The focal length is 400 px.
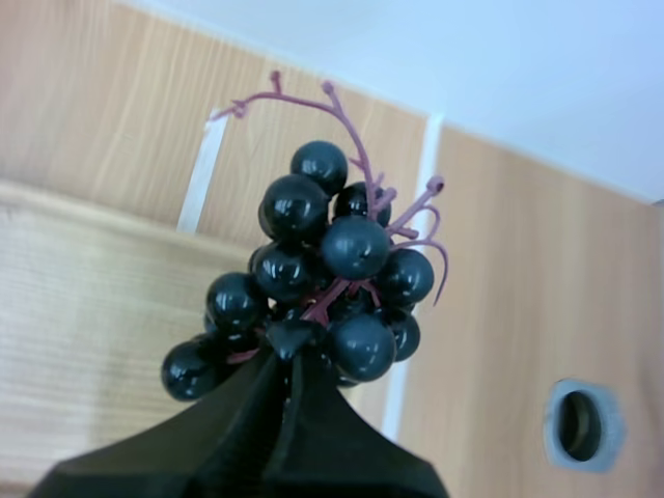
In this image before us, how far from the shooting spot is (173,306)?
243 mm

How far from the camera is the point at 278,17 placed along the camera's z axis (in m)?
0.26

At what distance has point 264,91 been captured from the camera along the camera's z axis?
294 mm

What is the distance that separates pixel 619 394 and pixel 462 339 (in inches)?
6.54

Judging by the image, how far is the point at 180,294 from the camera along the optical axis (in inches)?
9.64

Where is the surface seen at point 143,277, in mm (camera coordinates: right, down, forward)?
(-115, 15, 240)

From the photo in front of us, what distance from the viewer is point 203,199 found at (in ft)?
0.88

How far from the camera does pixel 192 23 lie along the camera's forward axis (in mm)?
283

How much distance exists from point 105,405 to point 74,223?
10.6 cm

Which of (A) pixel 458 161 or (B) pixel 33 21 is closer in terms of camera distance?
(B) pixel 33 21

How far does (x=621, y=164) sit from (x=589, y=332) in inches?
5.89

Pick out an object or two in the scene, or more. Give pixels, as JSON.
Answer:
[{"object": "berries", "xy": [310, 264]}]

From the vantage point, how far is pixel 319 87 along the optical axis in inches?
12.10

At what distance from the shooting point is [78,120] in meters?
0.25

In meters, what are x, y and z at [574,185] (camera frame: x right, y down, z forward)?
(0.223, -0.063, 0.371)

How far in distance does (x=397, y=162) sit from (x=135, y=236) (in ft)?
0.64

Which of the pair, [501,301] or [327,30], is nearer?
[327,30]

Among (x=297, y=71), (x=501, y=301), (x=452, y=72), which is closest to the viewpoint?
(x=452, y=72)
